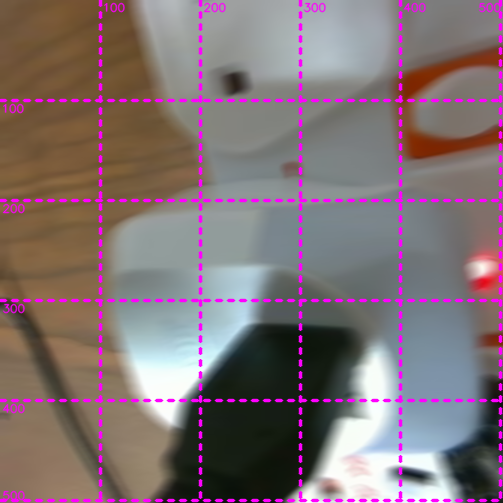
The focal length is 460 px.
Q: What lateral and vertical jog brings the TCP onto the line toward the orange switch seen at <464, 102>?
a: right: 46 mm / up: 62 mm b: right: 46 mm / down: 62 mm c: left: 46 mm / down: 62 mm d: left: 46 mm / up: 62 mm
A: a
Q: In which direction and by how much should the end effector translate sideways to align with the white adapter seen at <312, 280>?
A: right: 17 mm
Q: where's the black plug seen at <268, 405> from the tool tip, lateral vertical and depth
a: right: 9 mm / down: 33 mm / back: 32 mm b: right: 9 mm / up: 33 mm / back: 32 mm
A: b
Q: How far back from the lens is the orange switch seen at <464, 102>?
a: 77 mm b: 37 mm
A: a
